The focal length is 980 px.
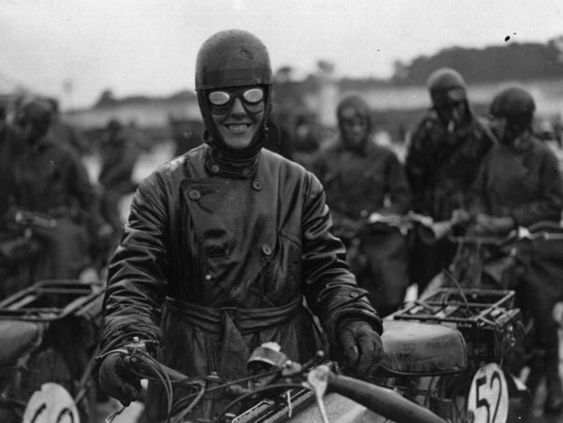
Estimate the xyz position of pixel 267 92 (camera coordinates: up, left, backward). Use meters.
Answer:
(0.42, 0.05, -3.46)

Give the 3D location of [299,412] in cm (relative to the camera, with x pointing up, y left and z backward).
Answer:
(-61, -5, -297)

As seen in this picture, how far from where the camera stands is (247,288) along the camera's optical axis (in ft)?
11.2

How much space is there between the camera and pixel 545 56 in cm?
913

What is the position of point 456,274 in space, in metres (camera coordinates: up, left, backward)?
(-0.43, -1.19, -6.69)

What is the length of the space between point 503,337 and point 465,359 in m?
0.43

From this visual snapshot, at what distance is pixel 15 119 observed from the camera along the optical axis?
9576 millimetres

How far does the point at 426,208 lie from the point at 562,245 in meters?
1.43

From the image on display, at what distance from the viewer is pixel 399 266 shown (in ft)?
24.4

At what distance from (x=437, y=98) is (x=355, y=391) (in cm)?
594

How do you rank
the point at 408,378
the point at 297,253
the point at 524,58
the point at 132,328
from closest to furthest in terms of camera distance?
the point at 132,328 < the point at 297,253 < the point at 408,378 < the point at 524,58

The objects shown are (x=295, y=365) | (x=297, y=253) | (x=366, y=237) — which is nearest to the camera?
(x=295, y=365)

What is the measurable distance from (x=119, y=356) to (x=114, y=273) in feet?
1.69

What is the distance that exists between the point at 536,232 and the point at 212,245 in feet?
13.8

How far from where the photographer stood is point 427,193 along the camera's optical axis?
8.26 metres

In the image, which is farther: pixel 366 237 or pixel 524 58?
pixel 524 58

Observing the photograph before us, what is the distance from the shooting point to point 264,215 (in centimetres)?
344

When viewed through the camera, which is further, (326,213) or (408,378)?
(408,378)

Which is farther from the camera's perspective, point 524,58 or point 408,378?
point 524,58

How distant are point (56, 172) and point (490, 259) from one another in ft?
11.8

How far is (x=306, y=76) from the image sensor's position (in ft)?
44.3

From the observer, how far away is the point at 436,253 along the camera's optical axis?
24.2 feet

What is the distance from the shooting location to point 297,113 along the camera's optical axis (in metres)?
13.6
